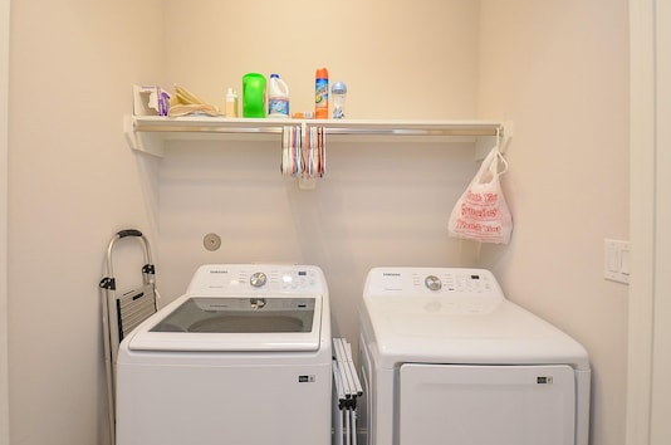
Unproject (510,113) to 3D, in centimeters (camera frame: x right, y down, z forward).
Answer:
(88, -55, 154)

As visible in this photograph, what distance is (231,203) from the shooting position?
1.88 metres

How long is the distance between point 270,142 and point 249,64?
1.64 feet

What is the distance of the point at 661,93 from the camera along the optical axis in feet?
2.43

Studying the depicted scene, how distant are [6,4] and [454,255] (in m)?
2.15

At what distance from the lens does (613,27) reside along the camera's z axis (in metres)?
0.97

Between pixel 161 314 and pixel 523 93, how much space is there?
1.91 meters

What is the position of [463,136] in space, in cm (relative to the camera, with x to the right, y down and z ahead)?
(74, -50, 178)

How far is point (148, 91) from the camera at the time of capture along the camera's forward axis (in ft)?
5.13

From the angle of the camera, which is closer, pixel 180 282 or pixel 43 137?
pixel 43 137

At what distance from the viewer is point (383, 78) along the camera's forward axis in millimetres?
1903

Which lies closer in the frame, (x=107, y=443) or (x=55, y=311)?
(x=55, y=311)

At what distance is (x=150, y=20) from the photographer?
5.52ft

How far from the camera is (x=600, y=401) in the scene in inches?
40.4

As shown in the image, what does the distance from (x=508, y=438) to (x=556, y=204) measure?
2.83ft

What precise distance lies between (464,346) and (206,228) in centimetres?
154

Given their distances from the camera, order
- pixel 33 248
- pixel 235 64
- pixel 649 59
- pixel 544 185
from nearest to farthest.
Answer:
pixel 649 59 → pixel 33 248 → pixel 544 185 → pixel 235 64

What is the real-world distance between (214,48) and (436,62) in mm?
1378

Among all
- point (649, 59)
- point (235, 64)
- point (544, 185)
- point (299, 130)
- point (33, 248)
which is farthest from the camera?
point (235, 64)

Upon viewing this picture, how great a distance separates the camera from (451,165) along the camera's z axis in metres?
1.90

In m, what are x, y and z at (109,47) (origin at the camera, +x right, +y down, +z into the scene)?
(-1.02, -0.80, 1.36)

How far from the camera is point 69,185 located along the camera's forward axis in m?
1.16

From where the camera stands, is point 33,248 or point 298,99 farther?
point 298,99
